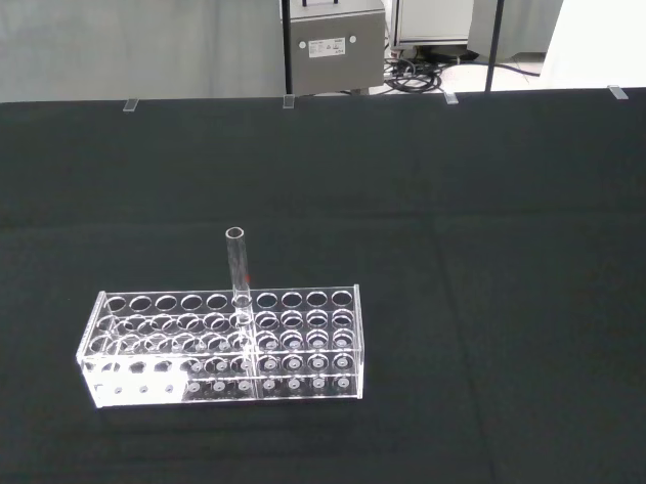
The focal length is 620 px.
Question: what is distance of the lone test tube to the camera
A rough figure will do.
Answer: 56 centimetres

